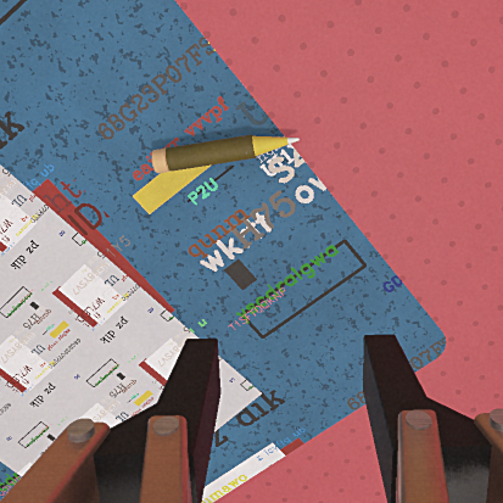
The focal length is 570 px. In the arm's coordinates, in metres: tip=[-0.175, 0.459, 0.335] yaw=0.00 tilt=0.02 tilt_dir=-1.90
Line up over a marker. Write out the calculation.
Marker: at (214, 152)
Spot straight below the gripper: (289, 132)
Offset right in the picture ≈ -0.051 m
Offset up in the picture ≈ -0.010 m
Picture right, in the arm's axes = (cos(yaw), sin(yaw)) = (cos(0.00), sin(0.00)) = (1.000, 0.000)
Picture up, in the arm's axes = (-sin(yaw), cos(yaw)) = (0.000, 1.000)
Move = offset right * picture right + offset up * picture up = -0.051 * (1.000, 0.000) + (-0.010) * (0.000, 1.000) = (-0.051, -0.010) m
Target = tip + move = (-0.175, 0.459) + (-0.051, -0.010) = (-0.226, 0.449) m
Distance to move = sqrt((-0.051)^2 + (-0.010)^2) = 0.052 m
Lined up to begin with (within 0.02 m)? 0.052 >= 0.02, so no
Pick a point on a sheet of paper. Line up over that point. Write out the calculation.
Sheet of paper: at (10, 316)
Spot straight below the gripper: (289, 132)
Offset right in the picture ≈ -0.219 m
Offset up in the picture ≈ -0.141 m
Picture right, in the arm's axes = (cos(yaw), sin(yaw)) = (cos(0.00), sin(0.00)) = (1.000, 0.000)
Picture up, in the arm's axes = (-sin(yaw), cos(yaw)) = (0.000, 1.000)
Move = offset right * picture right + offset up * picture up = -0.219 * (1.000, 0.000) + (-0.141) * (0.000, 1.000) = (-0.219, -0.141) m
Target = tip + move = (-0.175, 0.459) + (-0.219, -0.141) = (-0.394, 0.318) m
Distance to move = sqrt((-0.219)^2 + (-0.141)^2) = 0.260 m
Lined up to begin with (within 0.02 m)? 0.260 >= 0.02, so no
